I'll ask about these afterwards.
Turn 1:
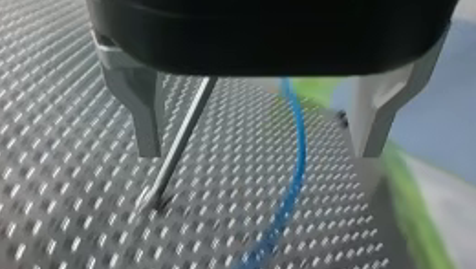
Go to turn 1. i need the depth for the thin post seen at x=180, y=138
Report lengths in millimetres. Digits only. 318
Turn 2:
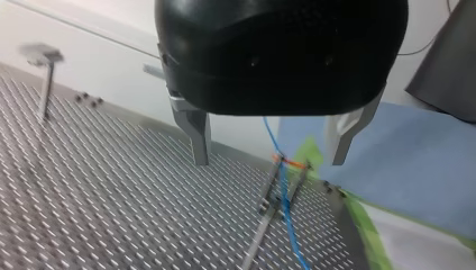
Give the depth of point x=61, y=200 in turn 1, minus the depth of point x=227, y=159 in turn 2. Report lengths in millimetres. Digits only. -378
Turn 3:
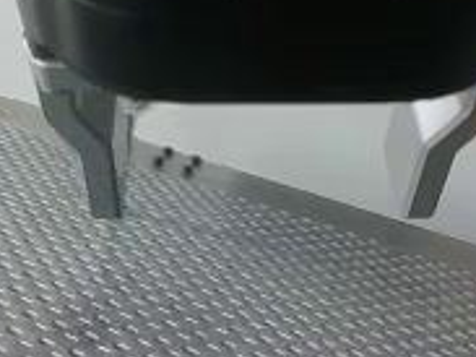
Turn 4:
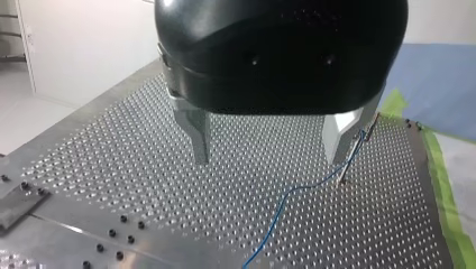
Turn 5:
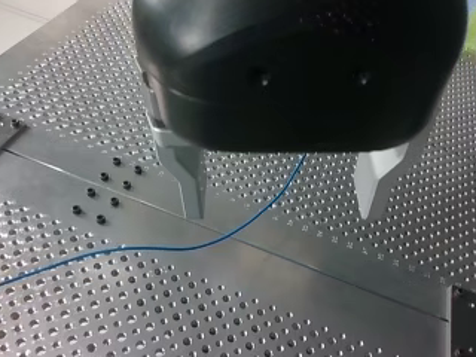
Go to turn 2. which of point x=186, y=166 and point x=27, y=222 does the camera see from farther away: point x=186, y=166
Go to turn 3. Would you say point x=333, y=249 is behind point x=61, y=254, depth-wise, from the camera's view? Yes
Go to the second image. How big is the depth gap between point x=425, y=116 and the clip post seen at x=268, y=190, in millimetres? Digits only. 828
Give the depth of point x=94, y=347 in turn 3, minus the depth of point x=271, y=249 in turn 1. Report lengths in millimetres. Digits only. 123
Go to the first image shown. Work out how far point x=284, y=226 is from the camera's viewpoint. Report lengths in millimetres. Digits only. 384
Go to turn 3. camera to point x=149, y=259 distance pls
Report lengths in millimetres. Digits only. 583
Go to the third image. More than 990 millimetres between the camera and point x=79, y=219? No
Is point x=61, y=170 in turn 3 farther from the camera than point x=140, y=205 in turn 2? Yes
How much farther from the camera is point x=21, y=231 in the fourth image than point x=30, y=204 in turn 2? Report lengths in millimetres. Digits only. 108
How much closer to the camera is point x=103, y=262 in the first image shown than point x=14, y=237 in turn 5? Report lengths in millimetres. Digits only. 223
